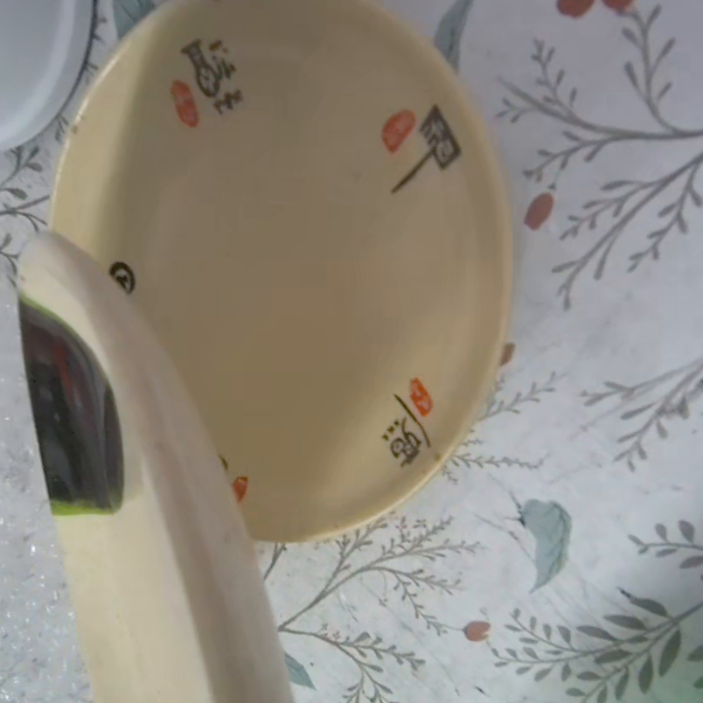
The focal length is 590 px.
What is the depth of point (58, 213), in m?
0.195
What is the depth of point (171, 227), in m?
0.197
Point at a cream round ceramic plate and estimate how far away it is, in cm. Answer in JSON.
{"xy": [278, 184], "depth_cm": 18.0}
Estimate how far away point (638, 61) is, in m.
0.141
